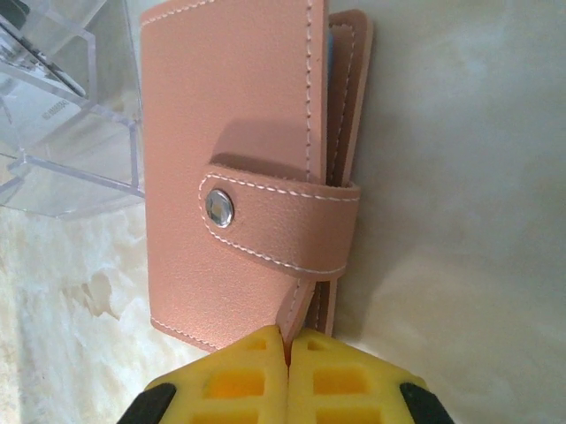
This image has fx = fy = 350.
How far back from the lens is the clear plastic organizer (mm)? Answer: About 142 mm
